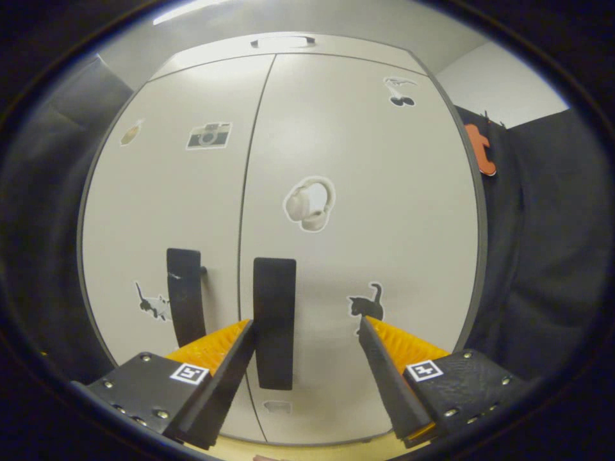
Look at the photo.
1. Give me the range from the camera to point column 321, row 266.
Point column 321, row 266 sits about 0.179 m away.
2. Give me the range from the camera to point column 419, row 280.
Point column 419, row 280 sits about 0.178 m away.
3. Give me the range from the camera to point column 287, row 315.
Point column 287, row 315 sits about 0.134 m away.
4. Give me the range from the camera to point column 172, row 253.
Point column 172, row 253 sits about 0.135 m away.
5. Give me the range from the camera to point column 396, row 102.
Point column 396, row 102 sits about 0.190 m away.
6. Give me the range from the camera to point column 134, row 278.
Point column 134, row 278 sits about 0.169 m away.
